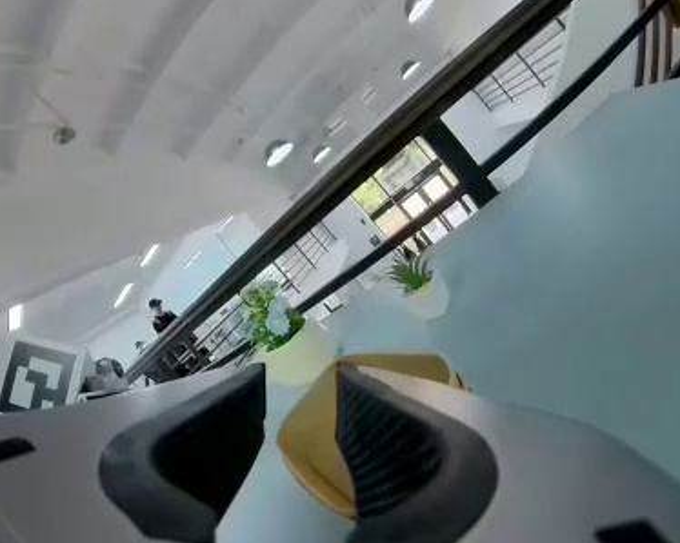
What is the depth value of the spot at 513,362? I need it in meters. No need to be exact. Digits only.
0.2

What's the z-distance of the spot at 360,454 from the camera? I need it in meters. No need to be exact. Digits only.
0.1

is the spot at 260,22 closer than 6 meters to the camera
yep

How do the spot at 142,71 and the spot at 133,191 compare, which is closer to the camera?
spot at 142,71

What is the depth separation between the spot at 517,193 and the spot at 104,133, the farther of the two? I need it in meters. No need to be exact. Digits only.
1.9

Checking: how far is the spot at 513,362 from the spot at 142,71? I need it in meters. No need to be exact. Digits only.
3.8

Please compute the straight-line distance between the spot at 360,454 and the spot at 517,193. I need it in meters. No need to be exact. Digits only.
0.5

